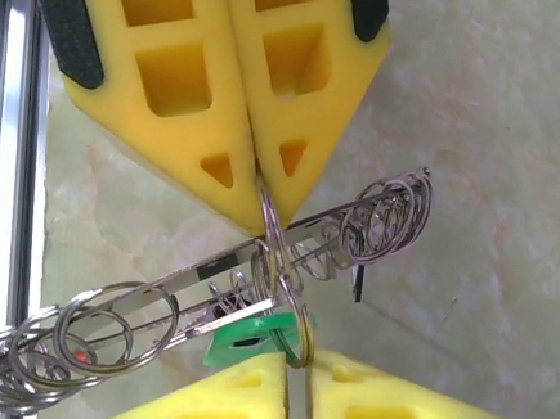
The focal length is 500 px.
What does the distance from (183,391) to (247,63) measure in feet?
0.17

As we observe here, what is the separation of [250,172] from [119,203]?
0.21 m

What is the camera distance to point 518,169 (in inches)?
13.02

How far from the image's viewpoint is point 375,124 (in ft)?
1.04

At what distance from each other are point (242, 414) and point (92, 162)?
235 mm

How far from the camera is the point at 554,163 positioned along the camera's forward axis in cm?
33.7

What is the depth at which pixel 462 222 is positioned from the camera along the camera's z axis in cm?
31.2

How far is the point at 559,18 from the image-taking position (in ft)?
1.23

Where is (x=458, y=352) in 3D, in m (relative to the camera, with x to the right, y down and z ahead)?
(0.102, 0.082, 0.289)

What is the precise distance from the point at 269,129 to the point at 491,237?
269mm

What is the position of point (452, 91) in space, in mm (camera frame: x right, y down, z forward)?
(118, -81, 337)

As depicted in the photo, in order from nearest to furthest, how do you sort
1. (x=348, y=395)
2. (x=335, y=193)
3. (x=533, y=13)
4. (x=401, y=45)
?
(x=348, y=395)
(x=335, y=193)
(x=401, y=45)
(x=533, y=13)

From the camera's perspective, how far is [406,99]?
32.8cm

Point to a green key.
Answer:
(245,339)

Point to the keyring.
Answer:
(274, 233)

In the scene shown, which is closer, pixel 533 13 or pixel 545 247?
pixel 545 247

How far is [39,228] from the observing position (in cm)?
26.5

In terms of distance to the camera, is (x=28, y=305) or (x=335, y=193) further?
(x=335, y=193)

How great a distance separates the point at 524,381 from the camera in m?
0.29
